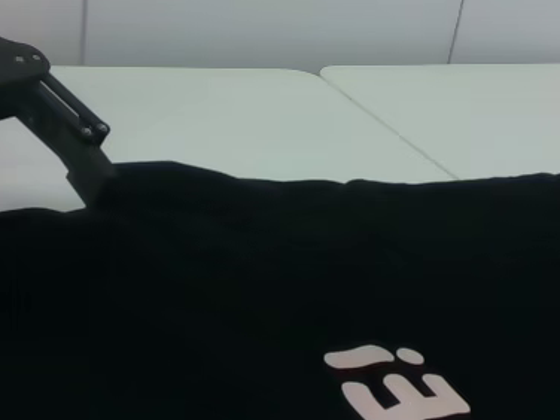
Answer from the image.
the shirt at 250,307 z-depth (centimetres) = 46.3
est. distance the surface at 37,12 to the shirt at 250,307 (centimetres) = 46.4
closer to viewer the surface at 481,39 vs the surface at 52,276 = surface at 52,276
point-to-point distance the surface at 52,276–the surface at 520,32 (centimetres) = 70.4
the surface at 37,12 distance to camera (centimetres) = 81.2
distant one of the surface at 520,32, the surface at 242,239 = surface at 520,32
